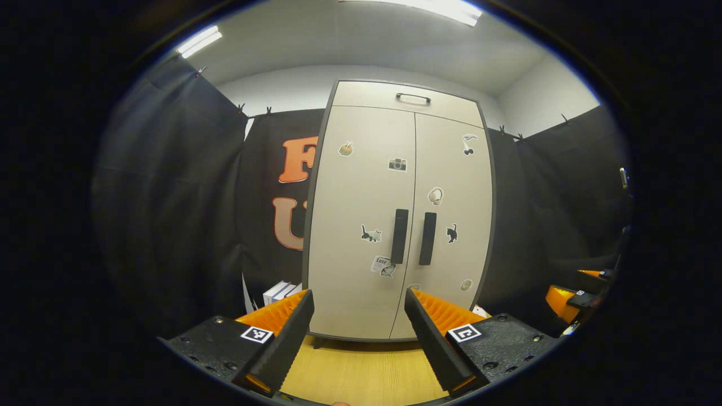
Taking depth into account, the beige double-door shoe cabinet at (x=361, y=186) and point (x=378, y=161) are 90mm apart.
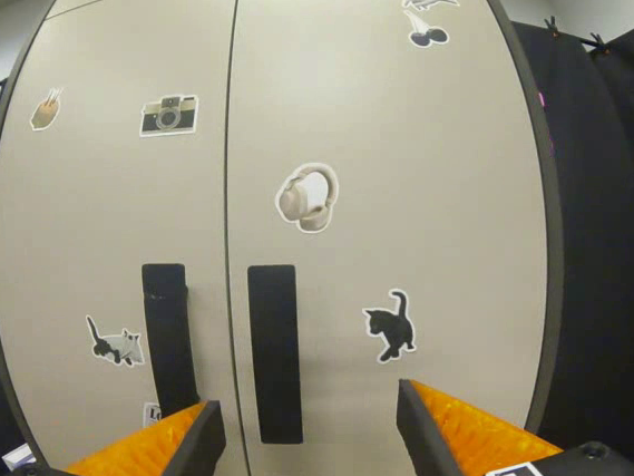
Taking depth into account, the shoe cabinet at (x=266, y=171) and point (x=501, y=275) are 208mm apart.
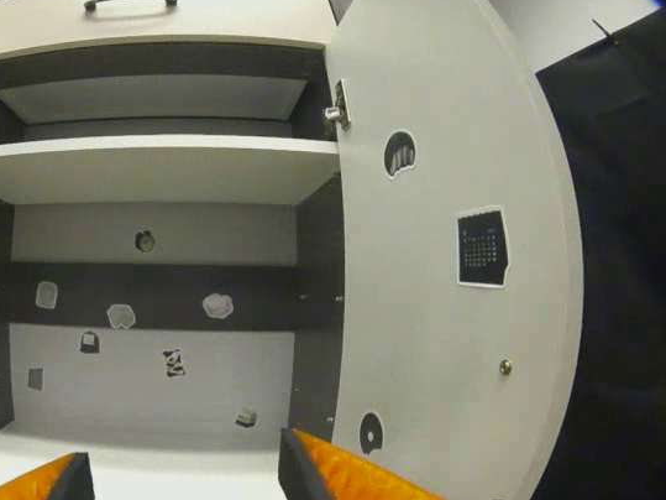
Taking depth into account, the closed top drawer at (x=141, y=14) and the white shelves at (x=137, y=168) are 212mm apart.
